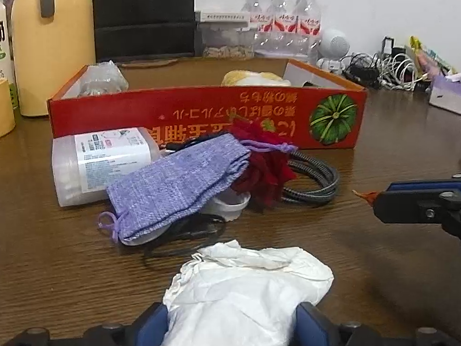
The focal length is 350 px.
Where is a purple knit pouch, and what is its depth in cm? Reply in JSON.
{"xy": [148, 198], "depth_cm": 21.4}
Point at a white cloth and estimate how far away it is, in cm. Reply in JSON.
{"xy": [231, 303], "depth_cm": 14.1}
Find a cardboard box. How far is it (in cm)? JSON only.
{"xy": [179, 100], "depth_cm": 30.0}
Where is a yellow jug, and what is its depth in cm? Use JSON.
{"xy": [51, 10], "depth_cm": 36.8}
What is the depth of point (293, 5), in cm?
69.9
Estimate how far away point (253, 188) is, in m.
0.242
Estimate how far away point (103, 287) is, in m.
0.189
